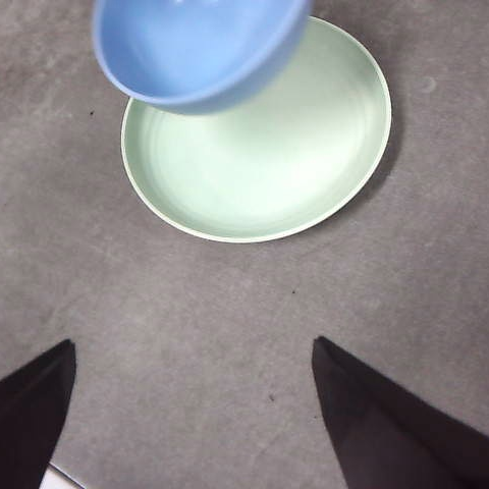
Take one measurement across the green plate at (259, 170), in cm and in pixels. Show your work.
True span ≈ 19.2 cm
Opposite edges: (142, 199), (386, 88)
Span in the image = √((386 - 142)² + (199 - 88)²) = 268 px
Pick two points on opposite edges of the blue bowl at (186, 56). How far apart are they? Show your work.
True span ≈ 11.9 cm
Opposite edges: (97, 57), (288, 57)
Span in the image = 288 - 97 = 191 px
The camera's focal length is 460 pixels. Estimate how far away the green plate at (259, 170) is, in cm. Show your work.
Depth = focal length · true span / span in the image = 460 · 19.2 / 268 = 33.0 cm
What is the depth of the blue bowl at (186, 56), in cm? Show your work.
Depth = focal length · true span / span in the image = 460 · 11.9 / 191 = 28.7 cm
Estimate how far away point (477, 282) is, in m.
0.293
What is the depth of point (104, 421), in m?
0.315
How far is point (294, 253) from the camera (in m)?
0.326
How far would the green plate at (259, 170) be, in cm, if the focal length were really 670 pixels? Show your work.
Depth = focal length · true span / span in the image = 670 · 19.2 / 268 = 48.0 cm
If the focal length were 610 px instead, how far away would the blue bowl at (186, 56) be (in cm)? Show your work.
Depth = focal length · true span / span in the image = 610 · 11.9 / 191 = 38.0 cm
